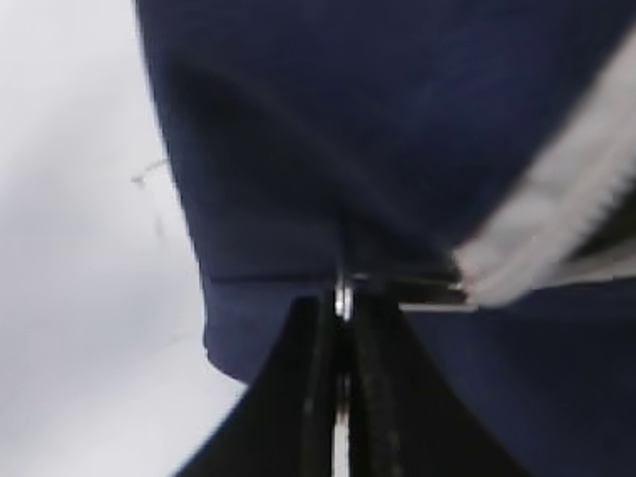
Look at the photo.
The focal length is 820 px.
- camera range to the spot at (54, 282): 267 millimetres
- farther of the spot at (141, 134) and the spot at (114, 375): the spot at (141, 134)
- measured depth of the spot at (107, 407): 246 millimetres
- nearest pick (the spot at (452, 447), the spot at (10, 434)): the spot at (452, 447)
- Euclidean the spot at (114, 375)–the spot at (107, 407): 9 millimetres
- distance camera to the spot at (148, 208): 273 millimetres
